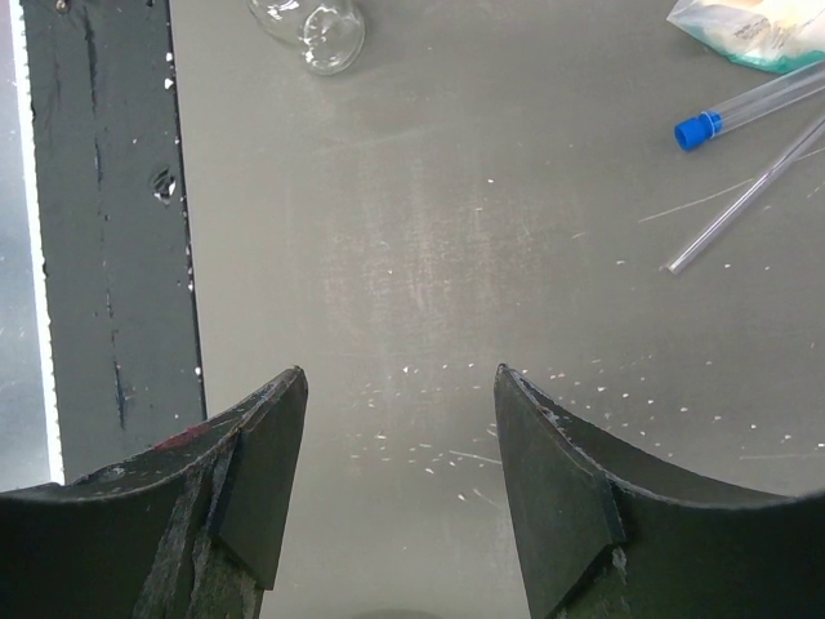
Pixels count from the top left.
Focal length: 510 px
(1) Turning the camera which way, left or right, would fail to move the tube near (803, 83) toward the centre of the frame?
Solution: left
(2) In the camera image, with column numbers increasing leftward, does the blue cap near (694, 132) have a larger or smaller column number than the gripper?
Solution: smaller
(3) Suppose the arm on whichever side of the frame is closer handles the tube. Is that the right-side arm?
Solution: yes
